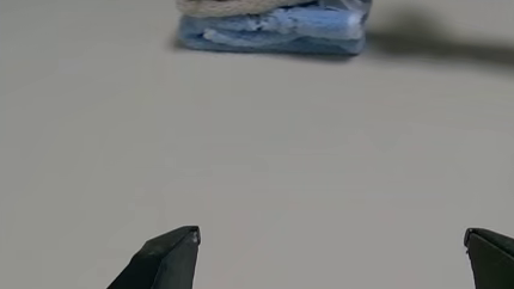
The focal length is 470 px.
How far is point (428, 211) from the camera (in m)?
0.277
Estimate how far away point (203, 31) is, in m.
0.443
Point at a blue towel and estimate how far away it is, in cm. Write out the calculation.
Position in the image: (326, 26)
Opposite edges: (183, 17), (366, 17)
Apparent size = 366 - 183 = 183 px
True size ≈ 16.9 cm
Distance = focal length × true size / apparent size = 470 × 16.9 / 183 = 43.4 cm
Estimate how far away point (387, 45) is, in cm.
45.5
